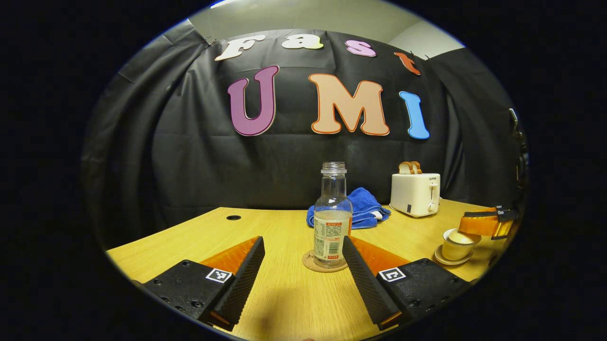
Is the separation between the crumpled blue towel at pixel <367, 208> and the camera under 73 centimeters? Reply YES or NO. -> YES
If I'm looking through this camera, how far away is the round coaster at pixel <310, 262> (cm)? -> 22.6 centimeters
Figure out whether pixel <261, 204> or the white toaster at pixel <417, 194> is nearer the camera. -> The white toaster at pixel <417, 194>
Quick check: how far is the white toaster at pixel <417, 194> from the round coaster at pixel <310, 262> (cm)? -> 38.5 centimeters
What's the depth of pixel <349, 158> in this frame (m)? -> 0.564 meters
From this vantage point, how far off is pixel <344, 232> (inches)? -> 7.9 inches
